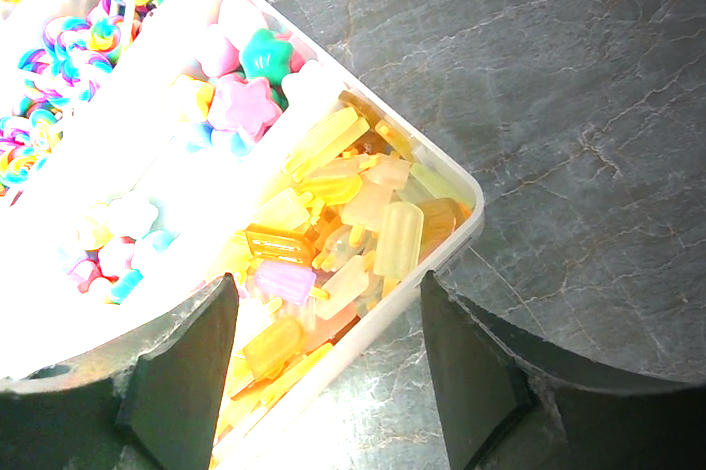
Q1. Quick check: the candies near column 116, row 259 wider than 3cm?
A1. No

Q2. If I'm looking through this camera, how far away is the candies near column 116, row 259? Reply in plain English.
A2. Somewhere near 22.4cm.

